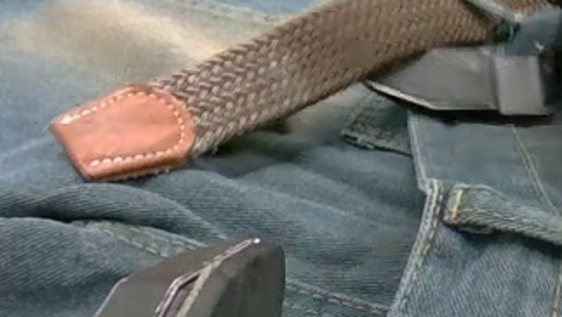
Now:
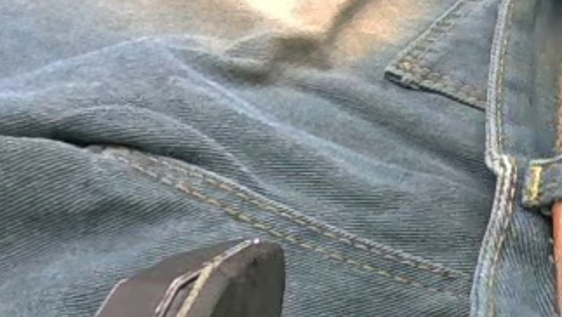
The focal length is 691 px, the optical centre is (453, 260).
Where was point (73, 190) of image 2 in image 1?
[65, 265]
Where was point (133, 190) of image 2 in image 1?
[121, 262]
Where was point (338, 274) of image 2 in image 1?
out of view
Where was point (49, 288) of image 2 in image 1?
out of view
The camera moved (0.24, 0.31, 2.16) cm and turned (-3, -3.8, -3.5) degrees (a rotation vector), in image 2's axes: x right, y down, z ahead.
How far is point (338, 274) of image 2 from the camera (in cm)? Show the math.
Match in image 1: out of view, so can't triangulate
Depth ~ 18.0 cm
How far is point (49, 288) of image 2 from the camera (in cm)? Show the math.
Match in image 1: out of view, so can't triangulate
Depth ~ 17.0 cm
